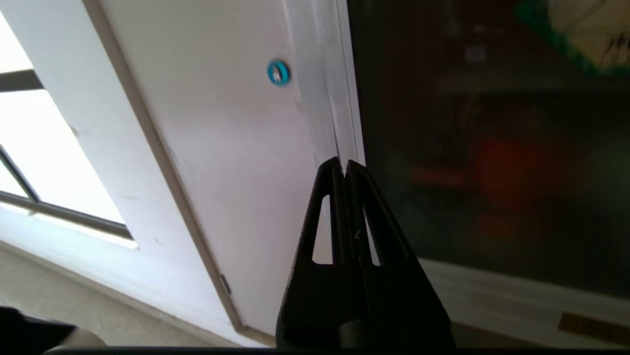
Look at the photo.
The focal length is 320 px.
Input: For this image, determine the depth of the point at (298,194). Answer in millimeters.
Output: 788 millimeters.
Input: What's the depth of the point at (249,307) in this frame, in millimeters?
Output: 1224 millimeters.
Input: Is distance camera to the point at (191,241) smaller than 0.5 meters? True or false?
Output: False.
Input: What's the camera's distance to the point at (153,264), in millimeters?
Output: 1350 millimeters.
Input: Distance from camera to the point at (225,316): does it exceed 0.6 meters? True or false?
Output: True.
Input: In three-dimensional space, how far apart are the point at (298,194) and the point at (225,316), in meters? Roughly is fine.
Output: 0.79 meters.
